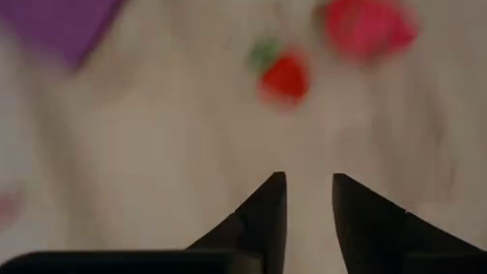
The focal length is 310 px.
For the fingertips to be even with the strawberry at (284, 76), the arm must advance 133 millimeters.
